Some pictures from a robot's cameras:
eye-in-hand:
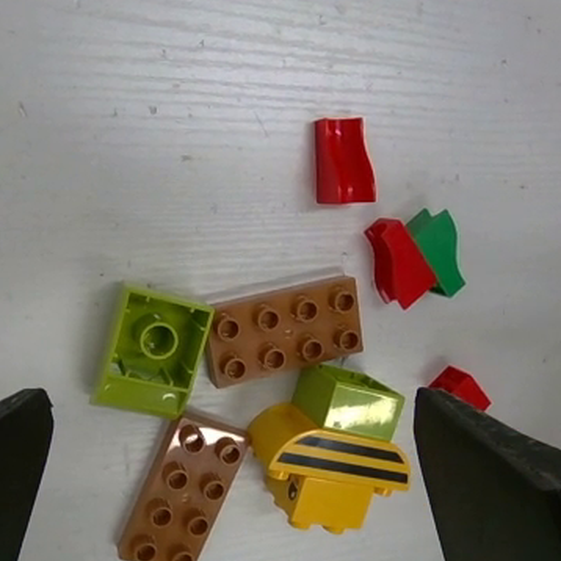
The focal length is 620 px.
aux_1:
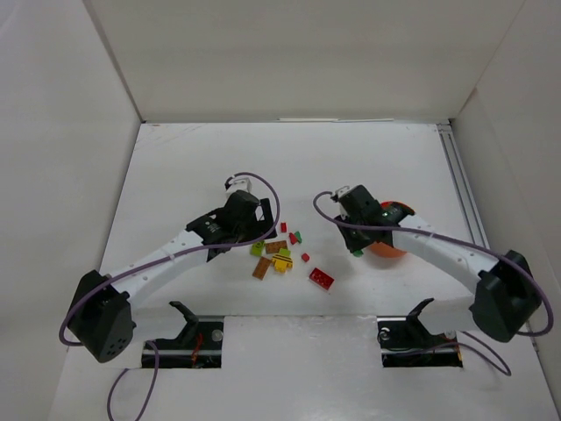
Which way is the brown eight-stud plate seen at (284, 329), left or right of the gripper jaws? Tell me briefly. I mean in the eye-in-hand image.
Right, no doubt.
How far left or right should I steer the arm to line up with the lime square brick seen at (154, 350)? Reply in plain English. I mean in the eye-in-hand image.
For the lime square brick seen at (154, 350): 0.028 m to the left.
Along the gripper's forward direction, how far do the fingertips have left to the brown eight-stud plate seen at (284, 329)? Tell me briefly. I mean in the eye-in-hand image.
Around 0.071 m forward.
